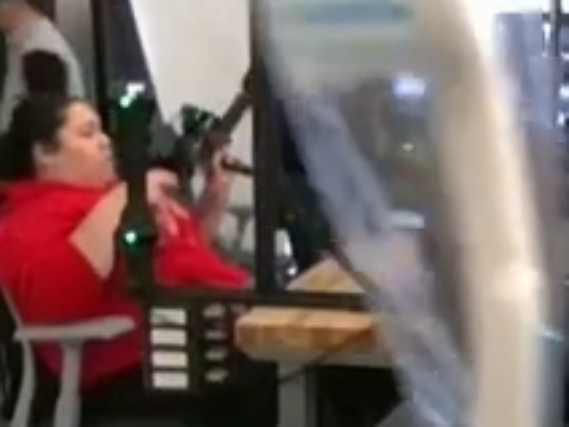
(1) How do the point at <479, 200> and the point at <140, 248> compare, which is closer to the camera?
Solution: Should be the point at <479, 200>.
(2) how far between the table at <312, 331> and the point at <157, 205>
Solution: About 1.4 ft, straight-line.
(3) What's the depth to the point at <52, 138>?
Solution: About 7.6 ft.
